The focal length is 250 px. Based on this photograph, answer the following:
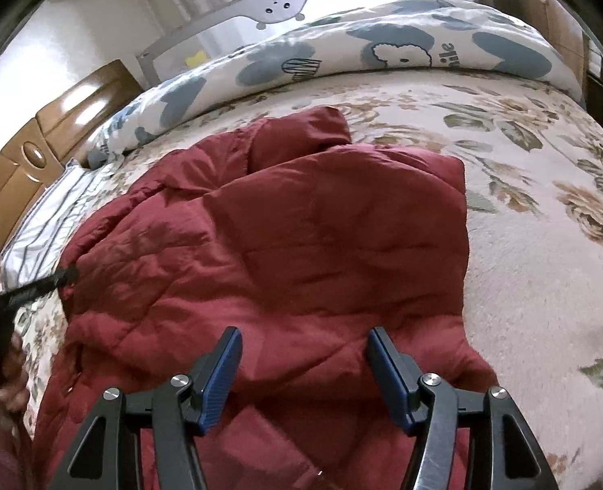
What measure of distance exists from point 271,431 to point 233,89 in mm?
768

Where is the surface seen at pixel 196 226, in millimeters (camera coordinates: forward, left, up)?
(174, 77, 15)

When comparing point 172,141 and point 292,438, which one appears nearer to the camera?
point 292,438

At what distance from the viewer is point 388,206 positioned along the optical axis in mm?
141

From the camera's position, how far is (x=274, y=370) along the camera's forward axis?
0.360 feet

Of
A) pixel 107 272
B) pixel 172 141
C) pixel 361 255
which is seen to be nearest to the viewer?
pixel 361 255

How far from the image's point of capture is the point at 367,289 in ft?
0.438

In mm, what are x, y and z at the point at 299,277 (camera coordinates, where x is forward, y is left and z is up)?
(144, 1, -19)

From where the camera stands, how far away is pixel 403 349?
0.109 meters

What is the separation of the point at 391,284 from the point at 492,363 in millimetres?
96

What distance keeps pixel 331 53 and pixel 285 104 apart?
215 millimetres

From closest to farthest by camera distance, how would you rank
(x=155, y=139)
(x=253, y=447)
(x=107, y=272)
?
1. (x=253, y=447)
2. (x=107, y=272)
3. (x=155, y=139)

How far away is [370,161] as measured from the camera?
150 millimetres

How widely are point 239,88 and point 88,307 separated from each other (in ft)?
2.182

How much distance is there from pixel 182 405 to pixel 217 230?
12.8 centimetres

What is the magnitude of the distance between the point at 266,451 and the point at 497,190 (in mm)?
299

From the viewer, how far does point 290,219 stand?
0.157 m

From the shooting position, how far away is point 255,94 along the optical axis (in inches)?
25.03

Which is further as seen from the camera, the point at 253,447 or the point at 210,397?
the point at 253,447

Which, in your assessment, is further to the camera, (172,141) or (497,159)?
(172,141)

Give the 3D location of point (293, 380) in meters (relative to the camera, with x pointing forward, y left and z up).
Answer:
(0.107, 0.004, -0.065)

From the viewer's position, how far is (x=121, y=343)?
152mm

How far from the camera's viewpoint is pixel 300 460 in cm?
9.2
